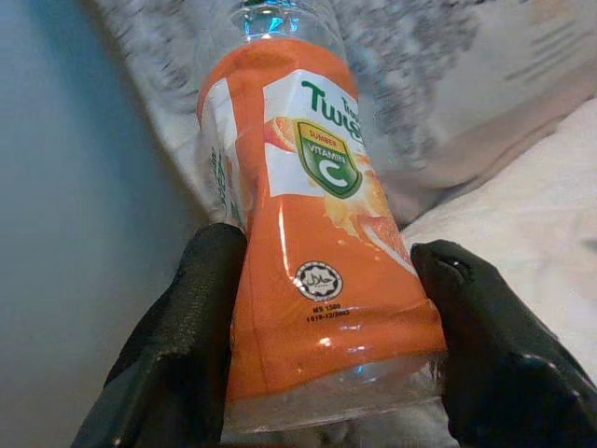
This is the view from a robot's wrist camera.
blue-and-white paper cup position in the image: not in frame
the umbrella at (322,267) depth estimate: not visible
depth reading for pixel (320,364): 6.4 cm
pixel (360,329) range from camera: 6.8 cm
